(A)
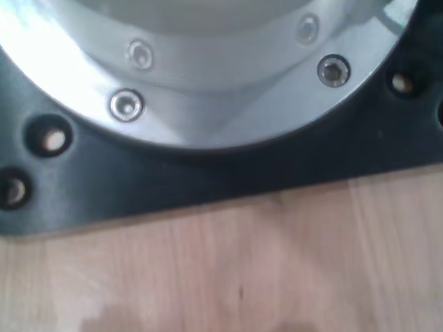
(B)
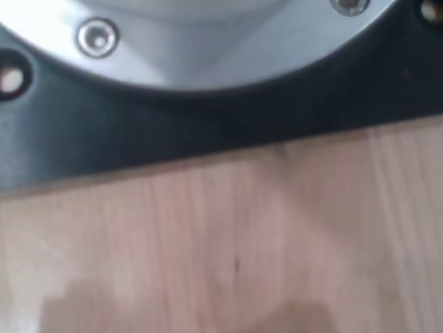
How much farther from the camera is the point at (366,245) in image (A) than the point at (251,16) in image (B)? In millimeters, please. 46mm
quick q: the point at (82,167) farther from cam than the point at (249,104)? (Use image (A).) yes
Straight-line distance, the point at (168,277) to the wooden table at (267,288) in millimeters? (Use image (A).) ~28mm
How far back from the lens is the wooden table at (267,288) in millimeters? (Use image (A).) ~180mm
